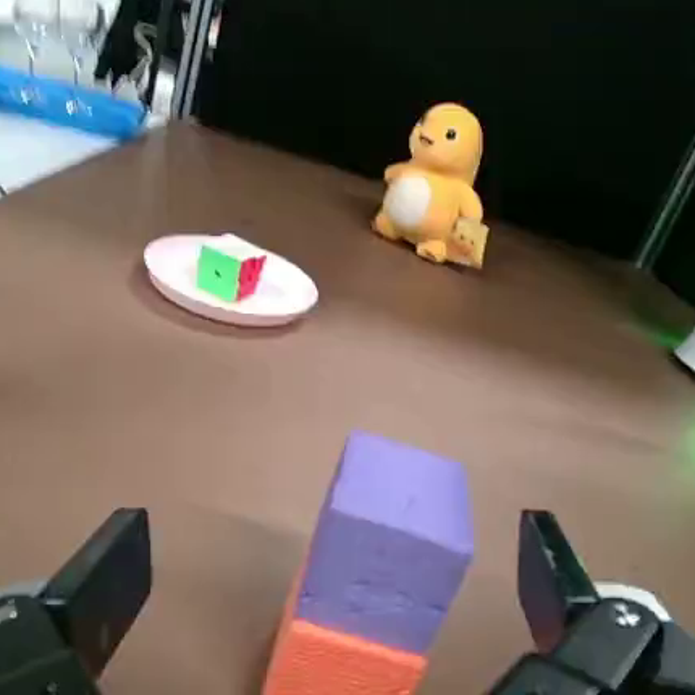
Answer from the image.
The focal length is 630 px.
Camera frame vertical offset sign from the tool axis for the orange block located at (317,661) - down
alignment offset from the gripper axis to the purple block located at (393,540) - right by 0.6 in, down by 1.9 in
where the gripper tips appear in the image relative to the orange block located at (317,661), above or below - above
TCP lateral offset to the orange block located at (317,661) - left by 0.7 in
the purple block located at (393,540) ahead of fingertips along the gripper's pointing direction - 3.2 in
